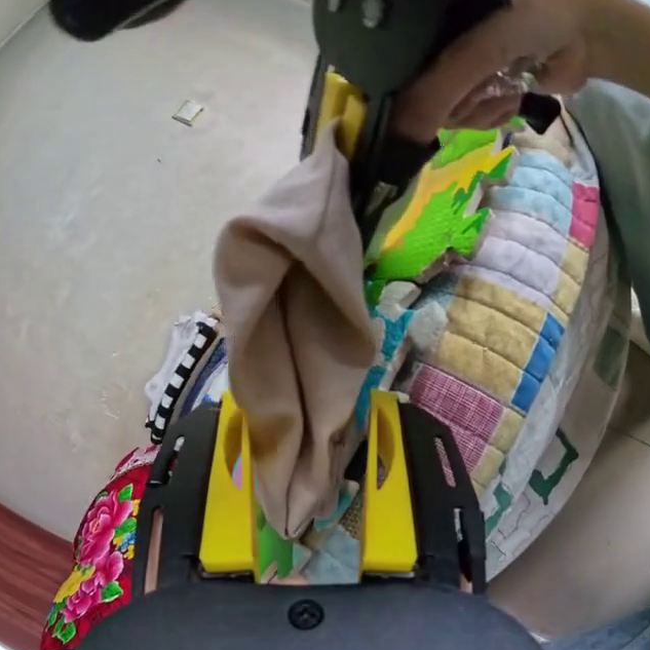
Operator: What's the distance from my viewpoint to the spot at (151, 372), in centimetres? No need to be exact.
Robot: Close to 106 centimetres.
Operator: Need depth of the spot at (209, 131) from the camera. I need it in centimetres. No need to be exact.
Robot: About 105 centimetres from the camera.
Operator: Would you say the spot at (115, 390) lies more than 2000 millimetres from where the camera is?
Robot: no
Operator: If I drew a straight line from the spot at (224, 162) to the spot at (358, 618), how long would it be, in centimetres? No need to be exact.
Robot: They're about 135 centimetres apart.
